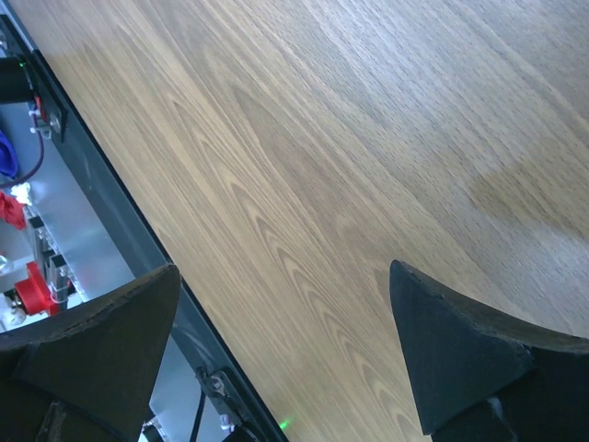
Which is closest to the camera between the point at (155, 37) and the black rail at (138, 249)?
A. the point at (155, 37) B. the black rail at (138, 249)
A
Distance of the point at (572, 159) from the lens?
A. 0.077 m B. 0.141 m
B
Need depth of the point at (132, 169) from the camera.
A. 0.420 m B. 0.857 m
A
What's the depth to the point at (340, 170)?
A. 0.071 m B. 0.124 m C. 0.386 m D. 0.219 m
D
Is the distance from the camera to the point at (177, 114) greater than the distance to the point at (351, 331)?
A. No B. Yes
B
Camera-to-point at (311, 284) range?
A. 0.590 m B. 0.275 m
B
